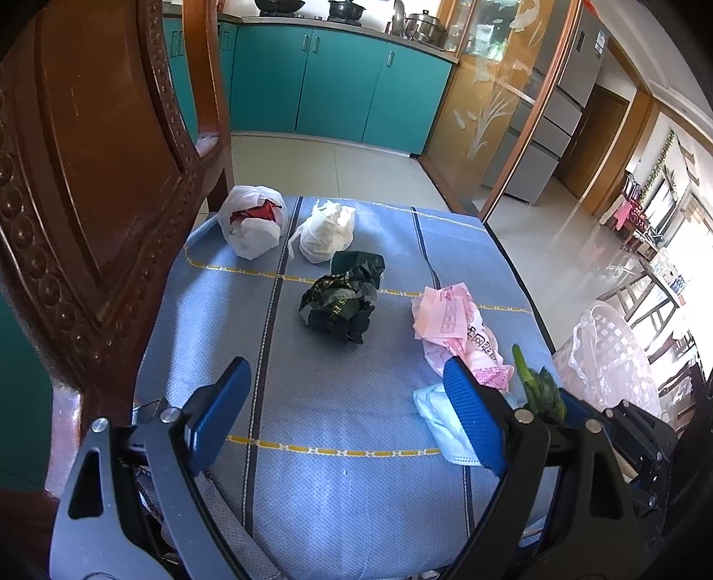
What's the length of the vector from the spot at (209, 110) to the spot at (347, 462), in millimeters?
~356 millimeters

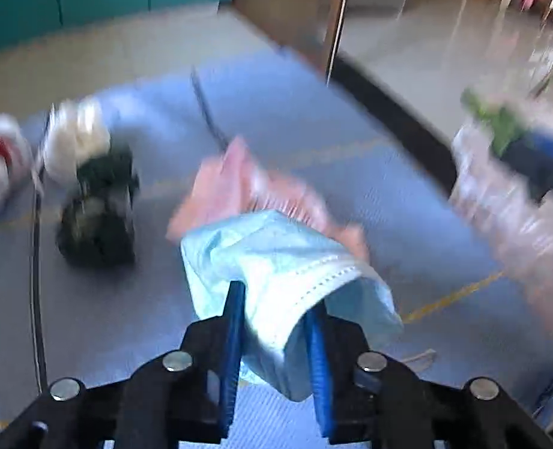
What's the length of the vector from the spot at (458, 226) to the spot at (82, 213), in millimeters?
~275 millimeters

